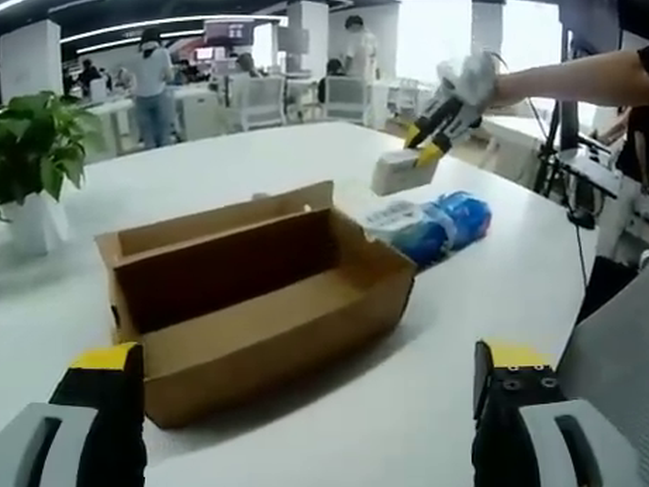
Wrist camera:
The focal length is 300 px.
Need depth of the brown cardboard shoe box at <251, 300> from the camera. Use cm.
Answer:
36.6 centimetres.
Estimate the camera's range to the point at <386, 422>. Use cm.
Answer:
24.2 centimetres.
What's the z-distance of the pack at <401, 171> from the camera? Use cm.
Answer:
42.1 centimetres.
Please compare the point at <386, 285> and the point at <369, 242> and say which is nearer to the camera.
Answer:
The point at <386, 285>.
Compute the depth of the white table at <403, 455> in camera coordinates. Use cm.
Answer:
21.2 centimetres.
Given the point at <125, 351> and the point at <287, 138>, return the one farther from the camera.
Answer:
The point at <287, 138>.
Depth to the point at <220, 87>, please. Use cm.
Answer:
285.2 centimetres.
